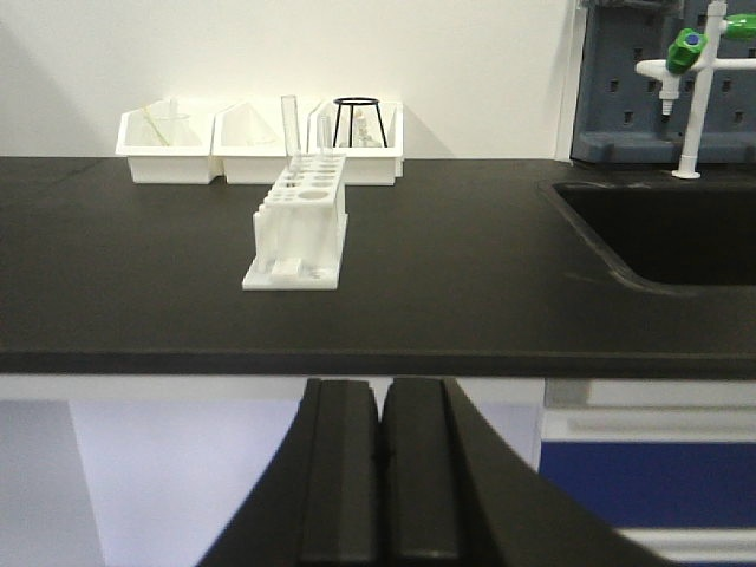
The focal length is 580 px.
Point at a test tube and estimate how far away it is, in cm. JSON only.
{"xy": [288, 123], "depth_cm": 66.2}
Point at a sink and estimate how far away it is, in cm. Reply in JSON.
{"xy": [662, 236], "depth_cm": 99.3}
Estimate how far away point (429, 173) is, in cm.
107.0
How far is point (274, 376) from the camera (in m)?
0.504
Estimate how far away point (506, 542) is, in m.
0.069
